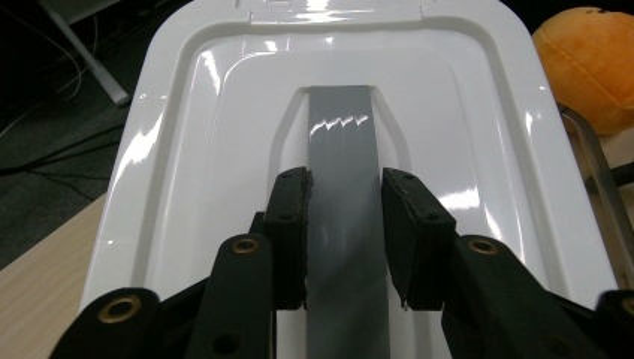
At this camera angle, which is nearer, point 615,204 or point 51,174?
point 615,204

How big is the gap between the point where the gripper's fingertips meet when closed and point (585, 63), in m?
0.353

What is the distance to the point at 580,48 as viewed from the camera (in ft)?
1.060

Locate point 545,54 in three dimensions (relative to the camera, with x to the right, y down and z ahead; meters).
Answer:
(0.247, -0.136, 0.349)

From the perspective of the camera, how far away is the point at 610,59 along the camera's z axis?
1.015 ft

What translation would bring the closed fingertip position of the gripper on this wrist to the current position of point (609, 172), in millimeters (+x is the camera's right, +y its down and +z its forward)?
(276, -14, 201)

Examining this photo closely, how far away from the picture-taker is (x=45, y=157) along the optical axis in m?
1.394

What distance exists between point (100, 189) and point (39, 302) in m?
1.068

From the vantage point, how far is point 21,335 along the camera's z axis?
0.326m

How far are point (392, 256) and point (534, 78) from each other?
132 millimetres

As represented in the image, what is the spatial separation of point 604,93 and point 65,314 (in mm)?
590

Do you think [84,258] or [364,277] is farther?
[84,258]

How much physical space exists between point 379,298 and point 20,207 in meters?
1.652

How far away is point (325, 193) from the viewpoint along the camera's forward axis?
0.367 feet

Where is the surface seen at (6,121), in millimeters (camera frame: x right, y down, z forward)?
(-1492, -278, 1550)

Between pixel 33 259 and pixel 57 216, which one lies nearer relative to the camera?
pixel 33 259

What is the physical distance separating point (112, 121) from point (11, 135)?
1.635 ft

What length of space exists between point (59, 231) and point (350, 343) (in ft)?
1.460

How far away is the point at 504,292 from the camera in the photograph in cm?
5.6

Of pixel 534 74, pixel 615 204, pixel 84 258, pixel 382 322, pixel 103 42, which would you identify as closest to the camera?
pixel 382 322

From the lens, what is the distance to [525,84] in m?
0.159

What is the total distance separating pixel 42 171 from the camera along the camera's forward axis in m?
1.350

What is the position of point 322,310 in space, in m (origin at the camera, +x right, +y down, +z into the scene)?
(0.001, 0.037, 0.093)

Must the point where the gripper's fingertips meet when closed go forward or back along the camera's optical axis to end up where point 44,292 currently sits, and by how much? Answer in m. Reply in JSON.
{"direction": "forward", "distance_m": 0.237}

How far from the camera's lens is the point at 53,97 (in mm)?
1597

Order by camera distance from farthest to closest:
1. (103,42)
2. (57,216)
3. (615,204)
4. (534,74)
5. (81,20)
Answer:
(103,42) → (81,20) → (57,216) → (615,204) → (534,74)

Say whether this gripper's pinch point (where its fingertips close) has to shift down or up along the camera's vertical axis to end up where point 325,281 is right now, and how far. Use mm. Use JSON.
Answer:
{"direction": "down", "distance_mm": 23}
